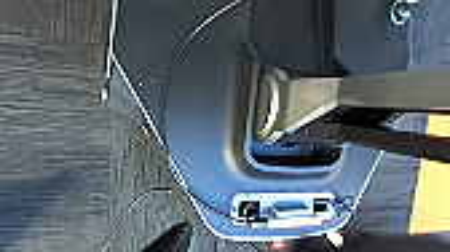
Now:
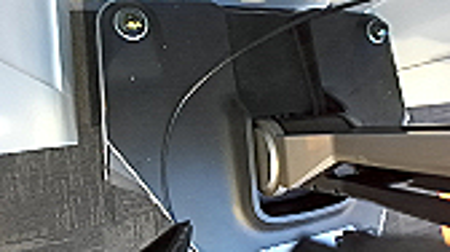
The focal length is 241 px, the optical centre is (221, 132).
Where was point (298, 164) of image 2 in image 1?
[298, 108]
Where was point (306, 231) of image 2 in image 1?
[288, 187]
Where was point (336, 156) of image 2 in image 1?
[338, 100]
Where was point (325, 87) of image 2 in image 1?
[337, 56]
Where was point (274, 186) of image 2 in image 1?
[269, 130]
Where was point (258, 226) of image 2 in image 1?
[244, 170]
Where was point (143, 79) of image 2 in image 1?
[159, 0]
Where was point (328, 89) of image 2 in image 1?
[339, 59]
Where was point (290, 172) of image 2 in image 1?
[288, 116]
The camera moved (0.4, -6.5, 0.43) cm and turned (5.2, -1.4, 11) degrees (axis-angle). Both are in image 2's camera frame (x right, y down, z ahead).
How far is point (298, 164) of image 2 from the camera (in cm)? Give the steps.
Match in image 1: (298, 108)
Lens distortion: small
Corrected for the turn = (298, 108) rotated by (-5.2, 1.4, -11) degrees = (300, 115)
Parallax in y = 115 - 164 = -49 px
Pixels from centre = 115 - 132 = -17 px
Depth = (focal length * move down - pixels from centre * move ahead) / parallax = (241 * (-6.5) - (-17) * 0.43) / (-49) = (-1566.5 - (-7.31)) / (-49) = -1559.19 / (-49) = 31.8 cm
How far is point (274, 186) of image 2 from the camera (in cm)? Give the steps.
Match in image 1: (269, 130)
Lens distortion: small
Corrected for the turn = (269, 130) rotated by (-5.2, 1.4, -11) degrees = (276, 142)
Parallax in y = 142 - 186 = -44 px
Pixels from centre = 142 - 132 = 10 px
Depth = (focal length * move down - pixels from centre * move ahead) / parallax = (241 * (-6.5) - 10 * 0.43) / (-44) = (-1566.5 - 4.3) / (-44) = -1570.8 / (-44) = 35.7 cm
